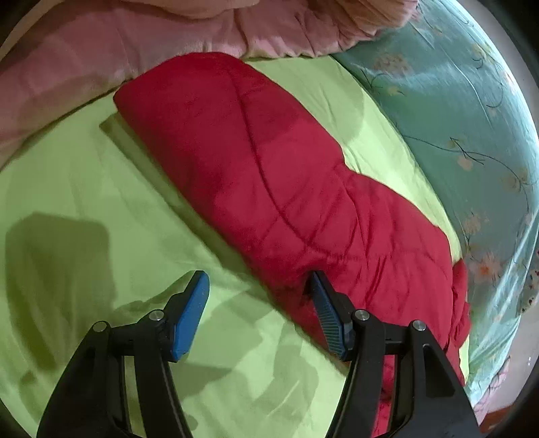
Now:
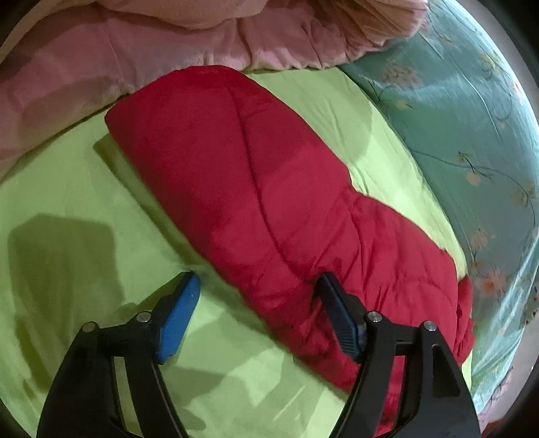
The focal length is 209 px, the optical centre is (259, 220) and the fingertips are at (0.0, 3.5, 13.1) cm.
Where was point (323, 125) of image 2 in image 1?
[316, 108]
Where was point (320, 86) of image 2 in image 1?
[314, 73]
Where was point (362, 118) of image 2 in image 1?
[354, 103]
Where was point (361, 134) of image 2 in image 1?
[353, 118]
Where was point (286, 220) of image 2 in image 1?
[286, 186]
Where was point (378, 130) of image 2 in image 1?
[370, 116]
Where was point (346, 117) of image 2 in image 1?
[339, 102]
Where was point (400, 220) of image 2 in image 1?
[393, 196]
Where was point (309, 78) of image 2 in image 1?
[302, 66]
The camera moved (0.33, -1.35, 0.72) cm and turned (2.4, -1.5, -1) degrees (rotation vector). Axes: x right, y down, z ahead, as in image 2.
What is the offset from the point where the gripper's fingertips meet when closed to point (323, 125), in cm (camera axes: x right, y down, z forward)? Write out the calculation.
Same point in image 1: (316, 108)
Lens distortion: too large to triangulate
Depth ≈ 20.4 cm
Right of the camera ≈ 6.9 cm
Down from the camera ≈ -10.4 cm
From the fingertips = (right, down, depth) − fingertips = (6.9, -10.4, 20.4) − (0.0, 3.5, 13.1) = (6.9, -13.9, 7.3) cm
Would closing now pinch that exact spot? no
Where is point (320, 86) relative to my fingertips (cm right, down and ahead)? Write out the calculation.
Same point in image 1: (314, 73)
Lens distortion: too large to triangulate
Depth ≈ 23.0 cm
Right of the camera ≈ 8.2 cm
Down from the camera ≈ -18.1 cm
From the fingertips = (right, down, depth) − fingertips = (8.2, -18.1, 23.0) − (0.0, 3.5, 13.1) = (8.2, -21.6, 9.9) cm
Would closing now pinch that exact spot? no
